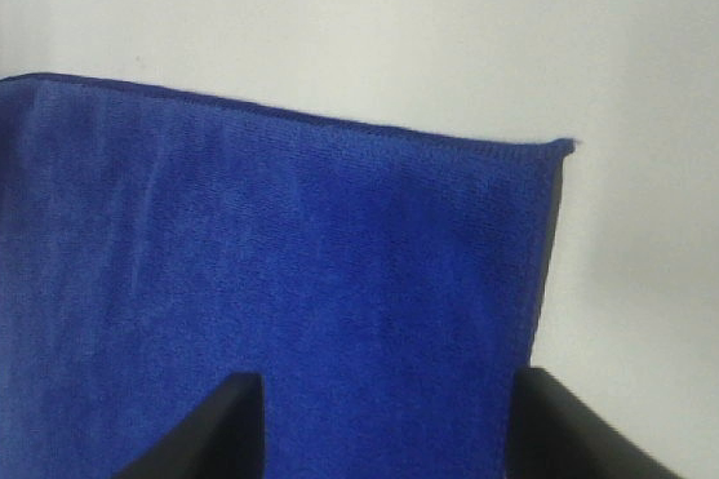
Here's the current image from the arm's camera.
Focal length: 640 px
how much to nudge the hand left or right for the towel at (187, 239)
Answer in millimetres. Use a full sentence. Measured left/right from the fingertips, the towel at (187, 239) sits 83 millimeters left.
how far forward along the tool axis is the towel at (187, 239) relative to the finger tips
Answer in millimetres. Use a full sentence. Depth-wise, along the approach, the towel at (187, 239) lies in front of the fingers by 174 millimeters.
